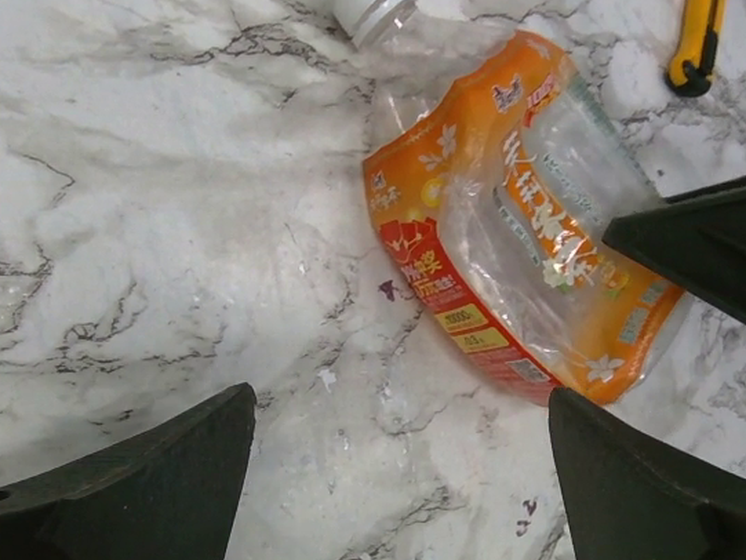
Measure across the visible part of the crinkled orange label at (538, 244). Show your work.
True size ≈ 13.3 cm
Opposite edges: (443, 101), (631, 383)
Size in the image = √((631 - 443)² + (383 - 101)²) = 339 px
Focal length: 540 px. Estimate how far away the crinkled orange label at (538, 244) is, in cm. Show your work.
Distance = focal length × true size / size in the image = 540 × 13.3 / 339 = 21.2 cm
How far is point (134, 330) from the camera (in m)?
0.176
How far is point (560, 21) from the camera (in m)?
0.300
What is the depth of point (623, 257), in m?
0.238
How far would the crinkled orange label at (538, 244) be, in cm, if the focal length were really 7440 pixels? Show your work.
Distance = focal length × true size / size in the image = 7440 × 13.3 / 339 = 291.9 cm
